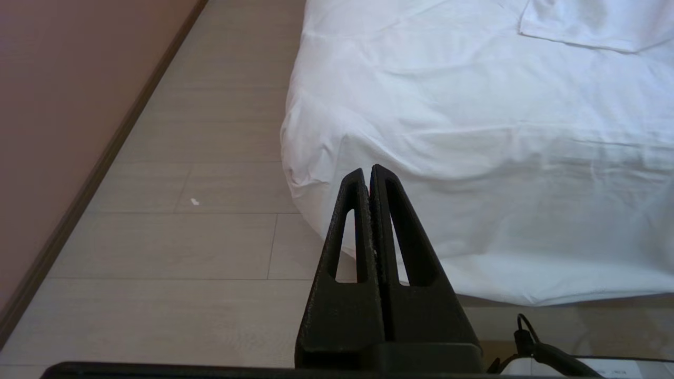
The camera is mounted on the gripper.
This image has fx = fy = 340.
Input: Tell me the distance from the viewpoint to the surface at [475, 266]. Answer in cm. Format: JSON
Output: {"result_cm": 47.9}
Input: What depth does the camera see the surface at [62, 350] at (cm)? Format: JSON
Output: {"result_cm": 72.3}
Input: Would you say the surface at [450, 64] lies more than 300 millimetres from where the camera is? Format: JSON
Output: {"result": true}
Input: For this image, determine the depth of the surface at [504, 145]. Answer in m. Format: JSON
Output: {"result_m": 0.348}
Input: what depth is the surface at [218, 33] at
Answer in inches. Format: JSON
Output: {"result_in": 61.0}
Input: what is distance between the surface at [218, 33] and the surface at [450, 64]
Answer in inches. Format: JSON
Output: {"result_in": 58.3}
